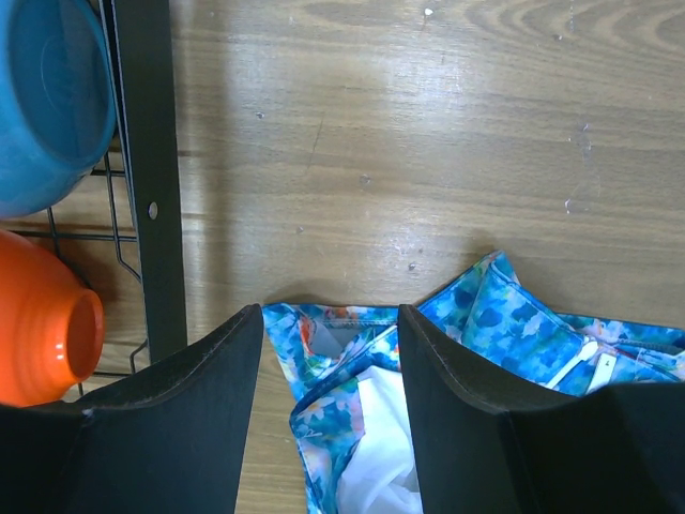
> In which lateral direction, left or right, does the blue bowl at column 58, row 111 sit relative to the gripper? Format: JSON
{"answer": "left"}
> Estimate how far from the lens the blue bowl is. (in cm) Format: JSON
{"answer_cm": 15.6}
> Relative to the hand, does the floral cloth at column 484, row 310 fall on the left or right? Format: JSON
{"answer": "right"}
> With respect to the gripper, is the dish rack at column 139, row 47 located on the left or on the right? Format: JSON
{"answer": "left"}
> Would the dish rack remain out ahead of the end effector after it moves 6 cm forward? Format: JSON
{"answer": true}
> Is the floral cloth beyond where the jaws end up after a 3 cm advance along their pointing direction? Format: JSON
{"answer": true}
